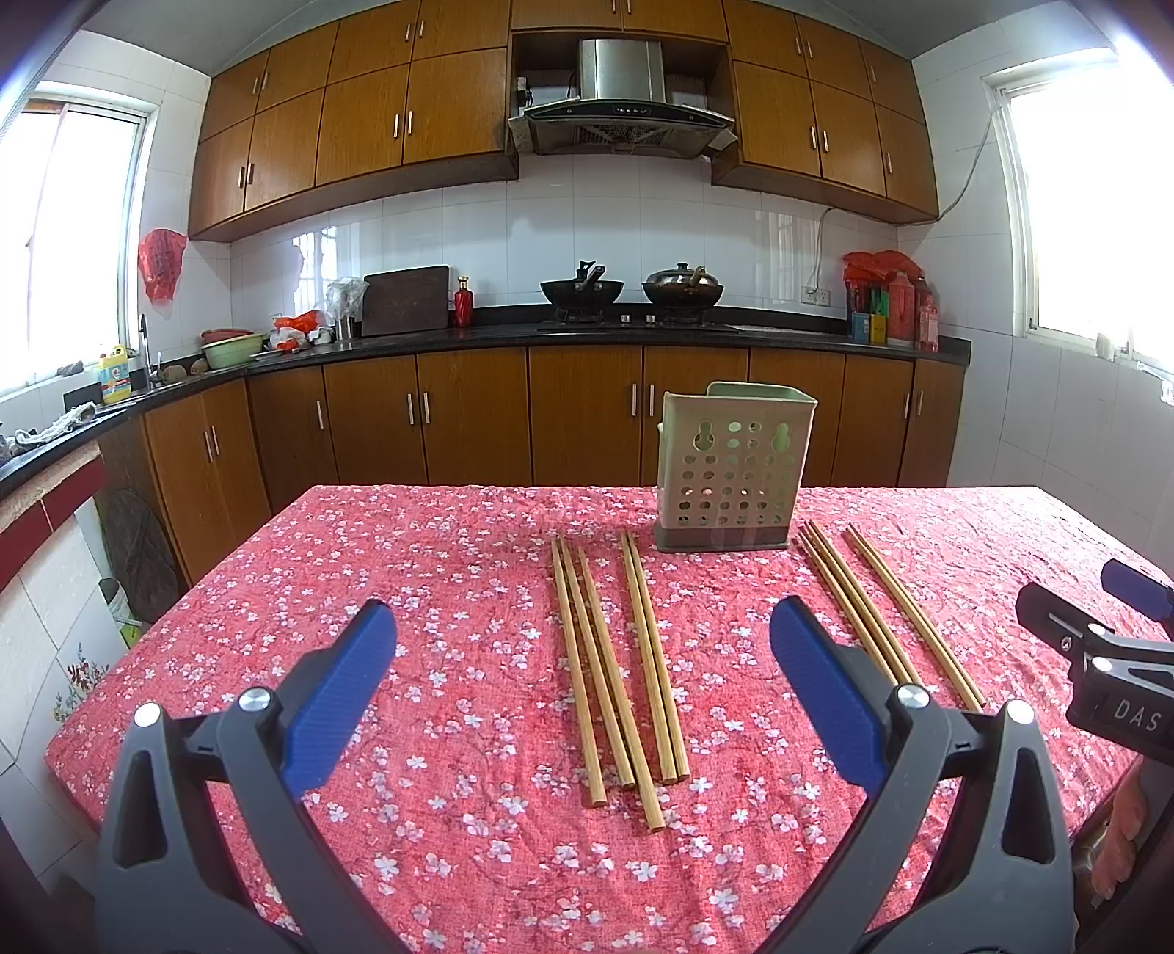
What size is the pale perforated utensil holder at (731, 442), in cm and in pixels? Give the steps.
Actual size ~ 15.4 cm
Edge pixels: (732, 549), (739, 383)
Size in the image = sqrt((739 - 732)**2 + (549 - 383)**2) = 166 px
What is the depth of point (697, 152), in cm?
157.8
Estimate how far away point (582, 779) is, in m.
0.187
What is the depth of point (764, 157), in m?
1.351
